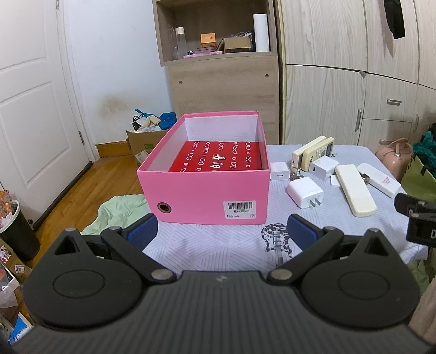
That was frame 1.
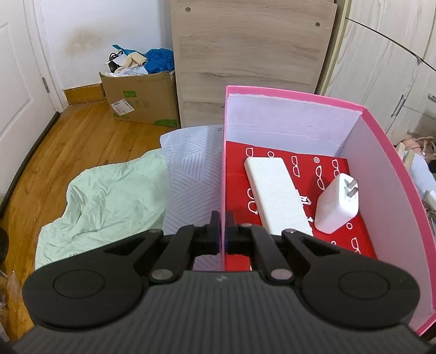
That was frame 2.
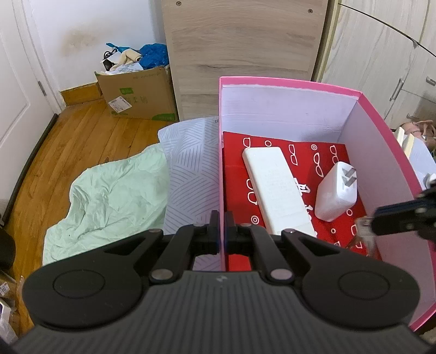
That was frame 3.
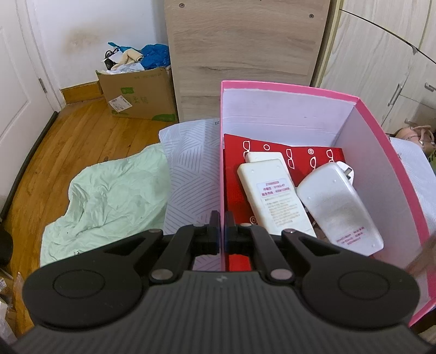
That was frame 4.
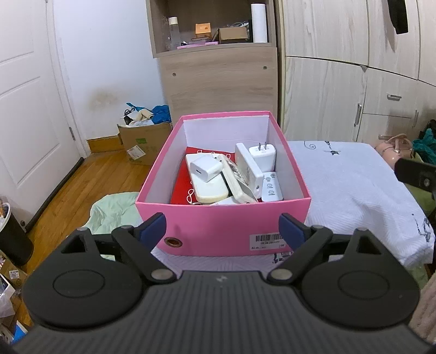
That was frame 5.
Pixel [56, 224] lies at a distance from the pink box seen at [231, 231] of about one thousand fifty-one millimetres.
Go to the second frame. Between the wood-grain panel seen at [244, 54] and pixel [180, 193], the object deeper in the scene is the wood-grain panel seen at [244, 54].
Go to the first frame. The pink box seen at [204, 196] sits three hundred nine millimetres from the camera.
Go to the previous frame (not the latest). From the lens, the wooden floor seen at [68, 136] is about eight hundred thirty-five millimetres away.
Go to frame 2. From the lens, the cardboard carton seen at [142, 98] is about seven hundred forty-six millimetres away.
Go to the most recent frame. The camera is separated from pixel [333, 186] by three hundred seventy-two millimetres.
